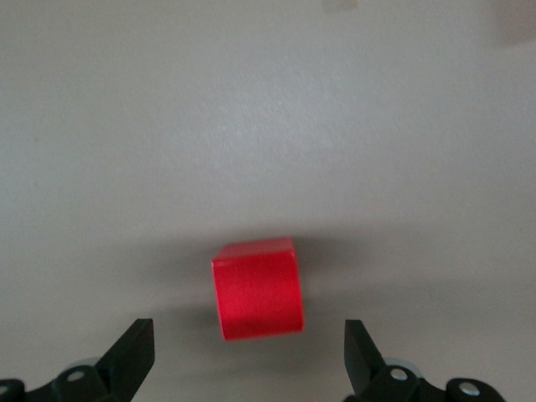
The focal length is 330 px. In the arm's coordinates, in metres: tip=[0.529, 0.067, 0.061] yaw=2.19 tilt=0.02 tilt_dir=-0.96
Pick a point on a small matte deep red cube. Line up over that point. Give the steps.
Small matte deep red cube: at (255, 272)
Spot straight below the gripper: (253, 310)
Gap right in the picture ≈ 0.002 m
Gap up in the picture ≈ 0.022 m
Picture right, in the arm's axes = (cos(yaw), sin(yaw)) = (cos(2.19), sin(2.19)) = (-0.580, 0.814)
Picture up, in the arm's axes = (-sin(yaw), cos(yaw)) = (-0.814, -0.580)
Move = gap right × picture right + gap up × picture up = 0.002 × (-0.580, 0.814) + 0.022 × (-0.814, -0.580) = (-0.019, -0.011) m
Goal = tip + move = (0.529, 0.067) + (-0.019, -0.011) = (0.510, 0.056) m
Distance to move = √((-0.019)² + (-0.011)²) = 0.022 m
Lined up to begin with (within 0.02 m)? 0.022 ≥ 0.02, so no
